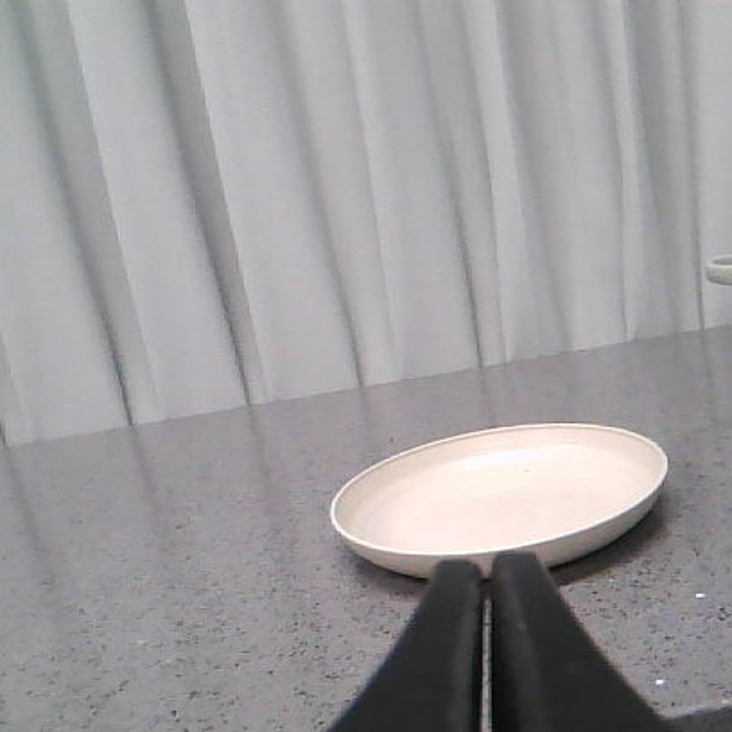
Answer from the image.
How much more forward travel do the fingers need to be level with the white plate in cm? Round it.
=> ~38 cm
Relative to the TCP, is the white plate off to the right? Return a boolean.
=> true
